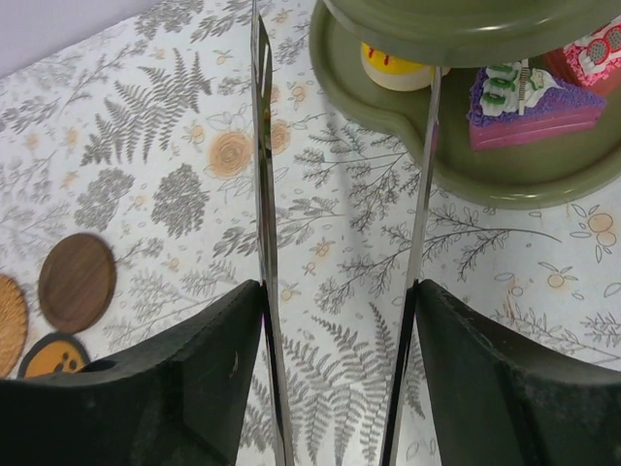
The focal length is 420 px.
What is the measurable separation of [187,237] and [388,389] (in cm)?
20.0

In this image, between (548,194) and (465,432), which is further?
(548,194)

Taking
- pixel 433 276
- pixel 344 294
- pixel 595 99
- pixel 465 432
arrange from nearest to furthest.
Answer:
pixel 465 432, pixel 595 99, pixel 433 276, pixel 344 294

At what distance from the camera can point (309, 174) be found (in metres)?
0.317

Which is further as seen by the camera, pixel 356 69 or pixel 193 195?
pixel 193 195

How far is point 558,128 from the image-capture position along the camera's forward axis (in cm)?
23.7

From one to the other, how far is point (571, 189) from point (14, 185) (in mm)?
513

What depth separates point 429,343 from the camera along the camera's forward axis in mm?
123

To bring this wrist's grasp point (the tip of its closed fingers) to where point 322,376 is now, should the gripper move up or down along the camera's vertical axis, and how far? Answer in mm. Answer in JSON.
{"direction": "down", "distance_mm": 77}

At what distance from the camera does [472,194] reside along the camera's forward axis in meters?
0.255

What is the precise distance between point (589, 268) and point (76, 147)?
452 millimetres

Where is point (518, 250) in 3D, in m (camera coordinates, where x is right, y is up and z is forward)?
(0.127, -0.011, 0.247)

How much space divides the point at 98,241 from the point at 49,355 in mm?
112

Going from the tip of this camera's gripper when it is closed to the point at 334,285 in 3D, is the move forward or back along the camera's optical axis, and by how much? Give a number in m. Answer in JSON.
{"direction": "forward", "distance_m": 0.144}

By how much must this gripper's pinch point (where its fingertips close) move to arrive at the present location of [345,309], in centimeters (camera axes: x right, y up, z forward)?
(1.4, -3.2, 13.7)

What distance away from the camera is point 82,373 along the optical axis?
7.4cm

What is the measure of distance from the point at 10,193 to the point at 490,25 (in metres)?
0.494

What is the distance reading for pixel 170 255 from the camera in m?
0.357

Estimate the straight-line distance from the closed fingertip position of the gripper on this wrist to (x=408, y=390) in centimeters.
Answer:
14.6

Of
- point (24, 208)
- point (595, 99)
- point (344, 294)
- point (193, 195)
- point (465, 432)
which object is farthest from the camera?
point (24, 208)

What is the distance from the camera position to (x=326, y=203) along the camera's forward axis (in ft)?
1.005

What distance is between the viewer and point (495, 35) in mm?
134

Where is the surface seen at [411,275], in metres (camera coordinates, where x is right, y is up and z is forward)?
(0.064, -0.026, 0.259)

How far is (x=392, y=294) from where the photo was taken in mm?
275

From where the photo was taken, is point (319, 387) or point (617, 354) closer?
point (617, 354)

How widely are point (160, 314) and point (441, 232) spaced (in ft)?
0.762

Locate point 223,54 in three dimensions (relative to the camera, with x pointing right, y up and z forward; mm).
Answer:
(-75, 156, 373)
